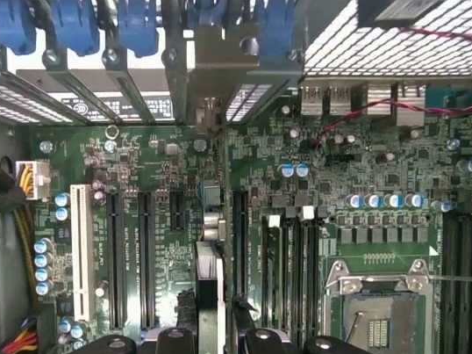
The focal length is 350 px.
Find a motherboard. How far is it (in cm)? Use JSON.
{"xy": [326, 235], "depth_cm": 23.0}
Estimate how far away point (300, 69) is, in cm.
11.9
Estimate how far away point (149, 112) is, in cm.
19.4
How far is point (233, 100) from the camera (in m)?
0.161
